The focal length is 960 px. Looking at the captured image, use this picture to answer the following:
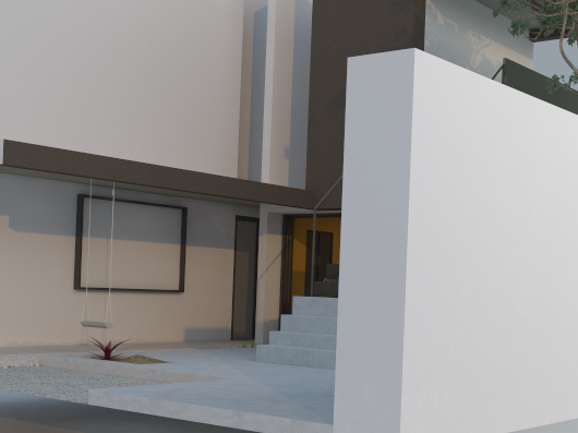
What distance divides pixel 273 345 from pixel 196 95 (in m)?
5.55

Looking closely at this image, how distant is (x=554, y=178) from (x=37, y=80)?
7.83 meters

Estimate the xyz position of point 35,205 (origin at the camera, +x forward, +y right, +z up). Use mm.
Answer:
(12668, -3279, 132)

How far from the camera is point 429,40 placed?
13421mm

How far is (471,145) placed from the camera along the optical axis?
6144mm

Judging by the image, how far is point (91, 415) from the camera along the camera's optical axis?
11.3 meters

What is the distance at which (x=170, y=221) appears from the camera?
1445 cm

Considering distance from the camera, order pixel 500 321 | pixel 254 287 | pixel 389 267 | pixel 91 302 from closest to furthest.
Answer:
pixel 389 267 → pixel 500 321 → pixel 91 302 → pixel 254 287

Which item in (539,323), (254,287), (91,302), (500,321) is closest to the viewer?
(500,321)

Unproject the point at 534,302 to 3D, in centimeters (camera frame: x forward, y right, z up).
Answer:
(684, 177, -62)

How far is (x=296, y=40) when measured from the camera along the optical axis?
50.9ft

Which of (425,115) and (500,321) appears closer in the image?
(425,115)

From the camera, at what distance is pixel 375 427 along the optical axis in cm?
559

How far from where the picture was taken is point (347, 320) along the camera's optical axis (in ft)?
19.0

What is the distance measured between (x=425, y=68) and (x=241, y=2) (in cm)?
1048

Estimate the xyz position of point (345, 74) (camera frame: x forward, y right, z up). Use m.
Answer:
(13.77, 0.80, 2.00)

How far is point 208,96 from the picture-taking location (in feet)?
49.7

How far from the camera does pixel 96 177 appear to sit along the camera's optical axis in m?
11.0

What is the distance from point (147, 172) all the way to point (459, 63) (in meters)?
5.13

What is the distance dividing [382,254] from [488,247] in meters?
0.99

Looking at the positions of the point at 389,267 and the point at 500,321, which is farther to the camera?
the point at 500,321

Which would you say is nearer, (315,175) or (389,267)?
(389,267)

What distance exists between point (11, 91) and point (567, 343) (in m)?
8.06
